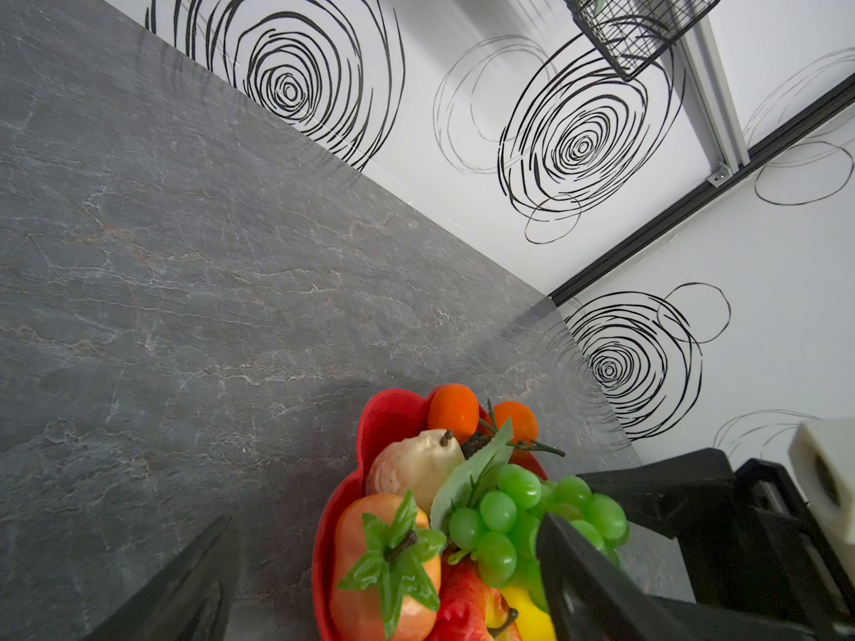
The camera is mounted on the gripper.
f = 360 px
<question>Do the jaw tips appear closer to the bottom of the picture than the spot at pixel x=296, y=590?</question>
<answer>No.</answer>
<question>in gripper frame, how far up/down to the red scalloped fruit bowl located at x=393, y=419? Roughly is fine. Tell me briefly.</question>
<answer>Move 8 centimeters down.</answer>
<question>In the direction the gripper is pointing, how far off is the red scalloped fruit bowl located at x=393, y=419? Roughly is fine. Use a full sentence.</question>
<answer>The along-axis distance from the fingertips to the red scalloped fruit bowl located at x=393, y=419 works out to 13 centimeters.</answer>
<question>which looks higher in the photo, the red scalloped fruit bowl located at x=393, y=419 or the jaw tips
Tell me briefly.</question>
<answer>The red scalloped fruit bowl located at x=393, y=419 is higher in the photo.</answer>
